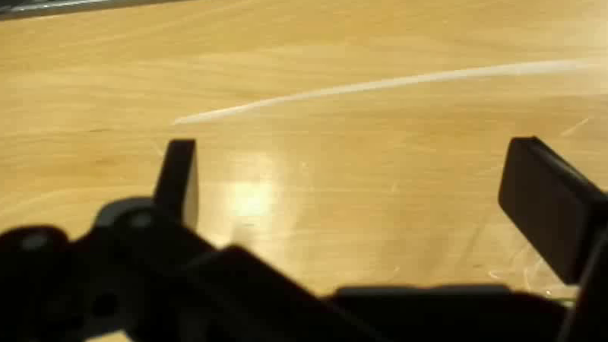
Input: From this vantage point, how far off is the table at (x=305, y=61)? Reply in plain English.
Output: About 30.1 cm from the camera.
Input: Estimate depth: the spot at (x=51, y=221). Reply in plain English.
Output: I'd say 37.6 cm.
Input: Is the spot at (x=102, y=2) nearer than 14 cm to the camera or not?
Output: no
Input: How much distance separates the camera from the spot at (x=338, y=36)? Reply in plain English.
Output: I'd estimate 29.2 cm.
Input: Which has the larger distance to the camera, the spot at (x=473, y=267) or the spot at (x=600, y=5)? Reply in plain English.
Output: The spot at (x=473, y=267) is the farther one.
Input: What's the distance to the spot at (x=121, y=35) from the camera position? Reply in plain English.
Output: I'd estimate 29.8 cm.
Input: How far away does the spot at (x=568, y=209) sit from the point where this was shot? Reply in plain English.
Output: Somewhere near 13.7 cm.
